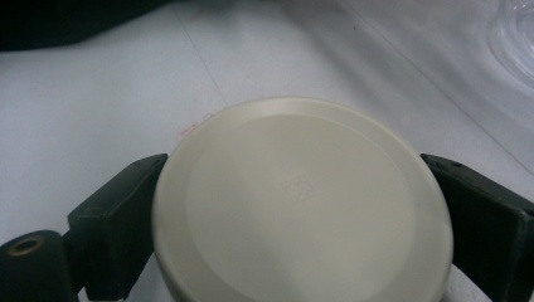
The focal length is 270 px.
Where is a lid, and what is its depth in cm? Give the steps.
Position in the image: (301, 214)
Endpoints: (155, 200), (442, 200)
Size in the image = 442 - 155 = 287 px
True size ≈ 7.6 cm
Depth = focal length * true size / size in the image = 270 * 7.6 / 287 = 7.1 cm
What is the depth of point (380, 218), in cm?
7.0
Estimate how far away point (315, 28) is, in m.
0.149
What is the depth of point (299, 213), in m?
0.070
